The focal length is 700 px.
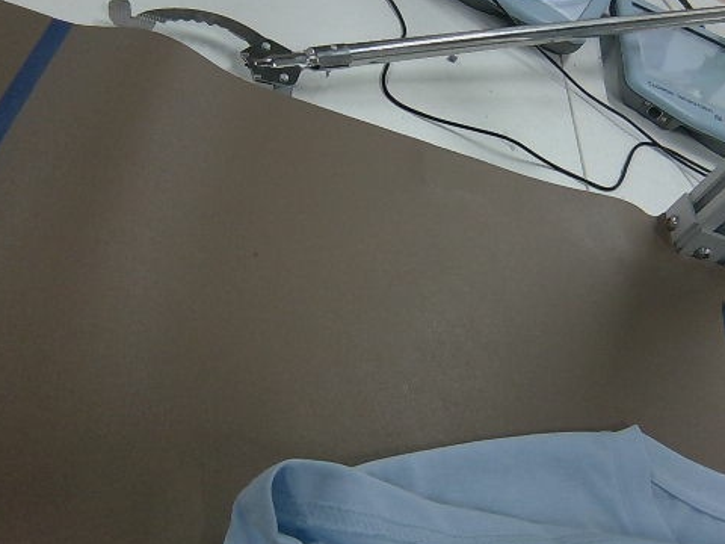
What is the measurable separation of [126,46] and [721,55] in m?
0.748

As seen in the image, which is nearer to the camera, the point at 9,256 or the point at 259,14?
the point at 9,256

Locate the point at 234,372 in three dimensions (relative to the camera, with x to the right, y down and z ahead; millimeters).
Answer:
(-50, 39, 280)

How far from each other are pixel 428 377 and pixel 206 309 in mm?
100

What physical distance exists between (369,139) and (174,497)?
0.221m

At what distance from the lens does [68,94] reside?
33.4 centimetres

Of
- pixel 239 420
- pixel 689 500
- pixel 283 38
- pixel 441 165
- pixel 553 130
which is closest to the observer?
pixel 239 420

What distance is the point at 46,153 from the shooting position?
0.310 metres

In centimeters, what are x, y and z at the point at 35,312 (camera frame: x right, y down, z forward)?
(-12.1, 1.5, 26.7)

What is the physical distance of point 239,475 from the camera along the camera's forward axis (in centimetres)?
25.7

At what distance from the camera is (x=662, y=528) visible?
30.5 cm

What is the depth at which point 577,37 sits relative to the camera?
2.270 feet

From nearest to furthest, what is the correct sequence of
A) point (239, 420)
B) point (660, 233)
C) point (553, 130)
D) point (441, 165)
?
point (239, 420) → point (441, 165) → point (660, 233) → point (553, 130)

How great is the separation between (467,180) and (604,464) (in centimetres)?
17.1

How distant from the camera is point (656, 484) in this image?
1.041 ft

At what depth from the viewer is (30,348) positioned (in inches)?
10.17

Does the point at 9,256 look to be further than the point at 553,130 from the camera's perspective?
No

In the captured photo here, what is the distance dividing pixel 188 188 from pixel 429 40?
0.350 meters

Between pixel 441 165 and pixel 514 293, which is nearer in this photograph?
pixel 514 293

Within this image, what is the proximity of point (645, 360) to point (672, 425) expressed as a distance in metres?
0.036

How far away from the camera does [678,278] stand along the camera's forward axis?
1.351 feet

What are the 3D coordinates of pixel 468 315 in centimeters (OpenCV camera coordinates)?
(5.2, 2.1, 34.0)

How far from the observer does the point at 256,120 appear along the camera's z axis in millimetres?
369
